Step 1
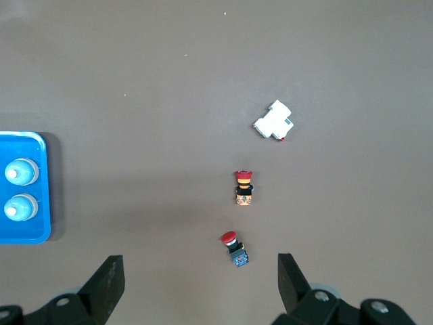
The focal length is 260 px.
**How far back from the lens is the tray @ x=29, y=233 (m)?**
0.62

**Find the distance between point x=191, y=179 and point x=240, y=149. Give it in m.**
0.13

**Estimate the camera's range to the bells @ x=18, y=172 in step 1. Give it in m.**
0.58

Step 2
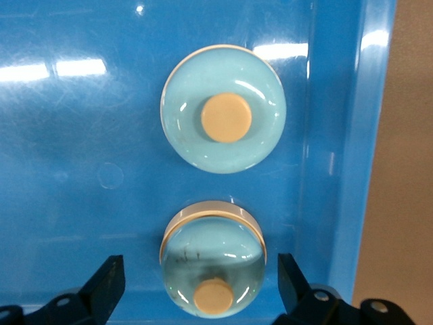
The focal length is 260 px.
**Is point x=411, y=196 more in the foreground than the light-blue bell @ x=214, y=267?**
no

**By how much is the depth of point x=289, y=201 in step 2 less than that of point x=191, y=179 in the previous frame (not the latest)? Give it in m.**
0.47

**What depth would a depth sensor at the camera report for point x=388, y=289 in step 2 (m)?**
0.18

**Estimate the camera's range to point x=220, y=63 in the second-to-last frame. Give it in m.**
0.60

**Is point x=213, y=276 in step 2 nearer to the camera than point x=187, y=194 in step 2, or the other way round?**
point x=213, y=276 in step 2

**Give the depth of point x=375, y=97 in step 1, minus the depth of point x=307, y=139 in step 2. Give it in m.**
0.46

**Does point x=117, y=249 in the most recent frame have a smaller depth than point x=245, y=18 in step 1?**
yes

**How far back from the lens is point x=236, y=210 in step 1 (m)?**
0.63

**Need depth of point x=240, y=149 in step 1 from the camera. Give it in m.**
0.62

